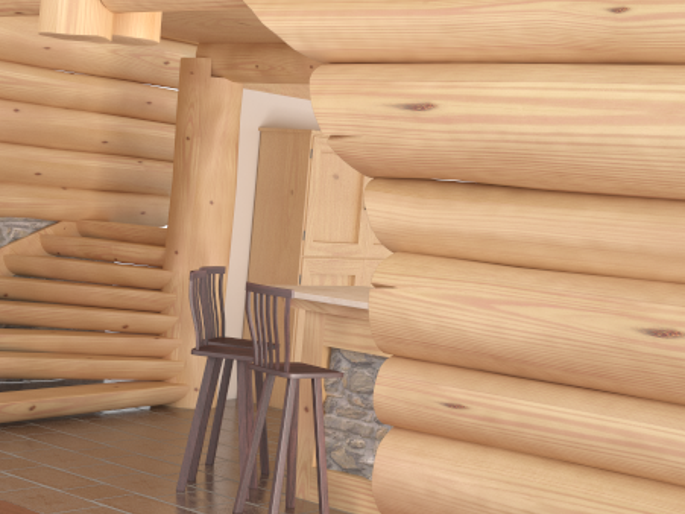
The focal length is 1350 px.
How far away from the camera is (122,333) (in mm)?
11121

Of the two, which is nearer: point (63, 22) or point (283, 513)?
point (63, 22)

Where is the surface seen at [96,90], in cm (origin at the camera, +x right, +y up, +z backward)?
(-219, 148, -1182)

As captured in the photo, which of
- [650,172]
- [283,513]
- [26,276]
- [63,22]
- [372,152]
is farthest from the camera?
[26,276]

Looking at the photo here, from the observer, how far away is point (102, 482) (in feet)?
26.7

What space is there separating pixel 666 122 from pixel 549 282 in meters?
0.80

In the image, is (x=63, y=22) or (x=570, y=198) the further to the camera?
(x=63, y=22)

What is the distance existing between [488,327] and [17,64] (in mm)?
6829

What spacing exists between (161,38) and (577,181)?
7.78 meters

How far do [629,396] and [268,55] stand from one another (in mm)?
6018

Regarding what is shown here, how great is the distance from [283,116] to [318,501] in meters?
4.75

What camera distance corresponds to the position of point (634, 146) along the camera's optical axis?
16.9ft

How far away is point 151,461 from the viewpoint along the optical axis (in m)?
8.90

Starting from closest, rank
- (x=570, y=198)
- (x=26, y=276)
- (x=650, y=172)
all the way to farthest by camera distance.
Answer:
(x=650, y=172) → (x=570, y=198) → (x=26, y=276)

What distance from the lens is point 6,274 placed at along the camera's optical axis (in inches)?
447

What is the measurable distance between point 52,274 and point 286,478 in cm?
351

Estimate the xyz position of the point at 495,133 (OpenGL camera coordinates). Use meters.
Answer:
(0.62, 0.50, -5.49)

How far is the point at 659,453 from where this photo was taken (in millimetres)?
5124

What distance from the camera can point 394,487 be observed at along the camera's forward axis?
5.80 m

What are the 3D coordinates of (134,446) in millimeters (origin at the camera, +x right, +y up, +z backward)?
(-1449, -1315, -9352)

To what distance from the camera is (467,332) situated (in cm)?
559

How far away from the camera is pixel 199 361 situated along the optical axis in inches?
441

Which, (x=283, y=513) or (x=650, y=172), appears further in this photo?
(x=283, y=513)
